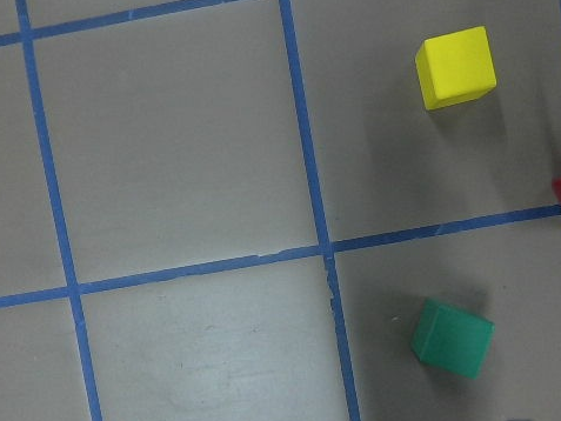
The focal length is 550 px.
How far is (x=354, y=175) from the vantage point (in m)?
0.489

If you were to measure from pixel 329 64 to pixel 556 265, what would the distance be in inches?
10.62

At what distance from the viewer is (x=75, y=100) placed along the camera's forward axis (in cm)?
50.4

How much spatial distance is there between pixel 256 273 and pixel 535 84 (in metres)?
0.298

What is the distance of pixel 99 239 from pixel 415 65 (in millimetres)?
325

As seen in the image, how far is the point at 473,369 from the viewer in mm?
434

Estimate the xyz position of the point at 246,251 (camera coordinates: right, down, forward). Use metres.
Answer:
(-0.031, 0.037, 0.494)

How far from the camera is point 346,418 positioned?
1.601 ft

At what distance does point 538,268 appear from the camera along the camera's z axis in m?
0.480

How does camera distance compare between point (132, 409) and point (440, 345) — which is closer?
point (440, 345)

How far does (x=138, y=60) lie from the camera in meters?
0.501

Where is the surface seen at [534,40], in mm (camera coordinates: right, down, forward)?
(222, -149, 482)

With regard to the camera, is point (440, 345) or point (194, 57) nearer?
point (440, 345)

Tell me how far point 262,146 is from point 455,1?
0.211m

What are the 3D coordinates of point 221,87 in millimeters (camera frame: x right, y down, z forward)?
(-53, -110, 497)

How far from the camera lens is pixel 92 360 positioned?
0.502 meters

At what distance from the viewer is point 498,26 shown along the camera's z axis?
1.586 feet

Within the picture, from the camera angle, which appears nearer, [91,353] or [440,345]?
[440,345]

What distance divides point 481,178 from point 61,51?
0.394m

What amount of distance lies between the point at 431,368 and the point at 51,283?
0.356 meters

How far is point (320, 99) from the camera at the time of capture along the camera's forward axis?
0.492 meters
